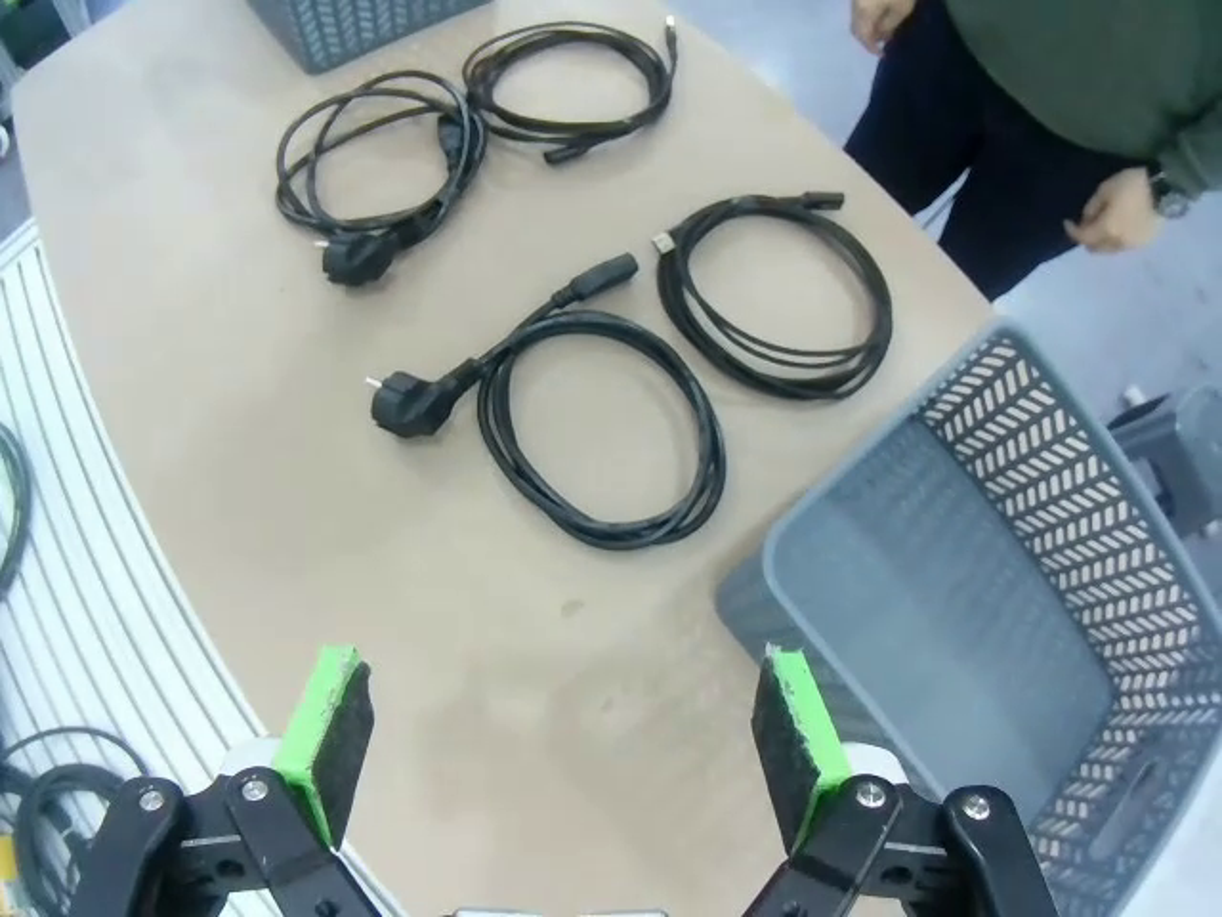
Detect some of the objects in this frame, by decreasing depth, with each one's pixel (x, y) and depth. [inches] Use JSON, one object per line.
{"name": "black wristwatch", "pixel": [1171, 201], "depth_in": 21.1}
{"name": "black power cable", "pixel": [485, 65], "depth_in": 19.6}
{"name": "black power cable", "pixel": [14, 459], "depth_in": 19.4}
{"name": "black power cable", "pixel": [764, 367], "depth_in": 17.9}
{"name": "gray plastic basket", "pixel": [990, 591], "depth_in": 16.6}
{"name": "black power cable", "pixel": [358, 253], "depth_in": 16.3}
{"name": "black power cable", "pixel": [407, 405], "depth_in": 15.2}

